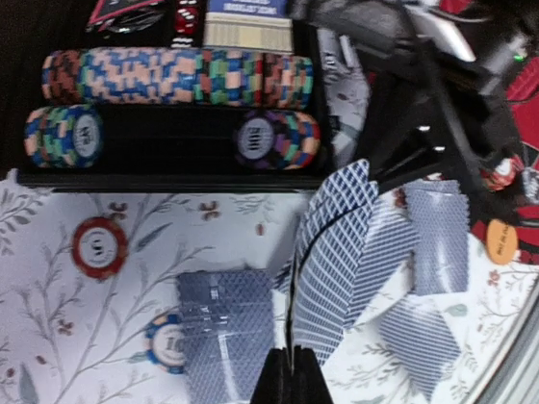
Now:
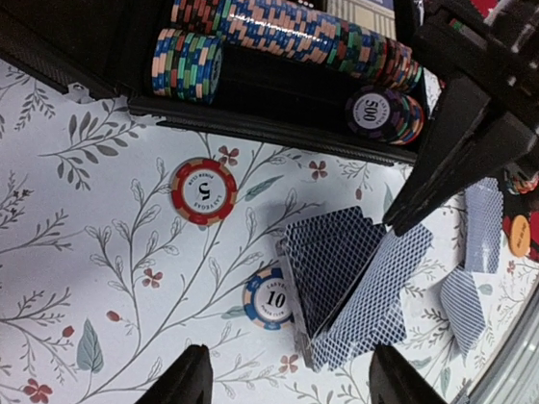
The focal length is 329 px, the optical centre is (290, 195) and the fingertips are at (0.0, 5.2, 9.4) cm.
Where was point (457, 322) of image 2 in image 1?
[414, 354]
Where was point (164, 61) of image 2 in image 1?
[34, 140]
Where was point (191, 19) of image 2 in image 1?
[60, 93]
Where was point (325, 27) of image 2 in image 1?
[184, 64]
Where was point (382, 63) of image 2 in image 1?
[257, 84]
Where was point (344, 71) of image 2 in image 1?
[219, 103]
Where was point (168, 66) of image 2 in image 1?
[38, 145]
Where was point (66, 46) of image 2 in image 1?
out of view
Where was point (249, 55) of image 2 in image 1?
[125, 110]
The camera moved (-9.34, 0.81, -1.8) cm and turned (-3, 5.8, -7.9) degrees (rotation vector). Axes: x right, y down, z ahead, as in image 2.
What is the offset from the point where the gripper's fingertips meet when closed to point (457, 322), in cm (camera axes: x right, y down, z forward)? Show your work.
In image 1: (414, 354)
Lens distortion: too large to triangulate
Depth ≈ 25.6 cm
Right of the camera ≈ 15.1 cm
Down from the camera ≈ 11.5 cm
Offset = (right, down, depth) - fingertips = (15.1, 11.5, 25.6) - (0.0, 5.2, 9.4) = (15.1, 6.3, 16.2) cm
Would the fingertips close on that exact spot? no
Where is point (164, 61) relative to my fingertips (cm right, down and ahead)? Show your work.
In image 1: (34, 140)
Lens distortion: too large to triangulate
Depth ≈ 15.0 cm
Right of the camera ≈ -6.4 cm
Down from the camera ≈ -6.8 cm
Offset = (right, down, depth) - fingertips = (-6.4, -6.8, 15.0) - (0.0, 5.2, 9.4) = (-6.4, -12.0, 5.6) cm
Would the fingertips close on that exact spot? no
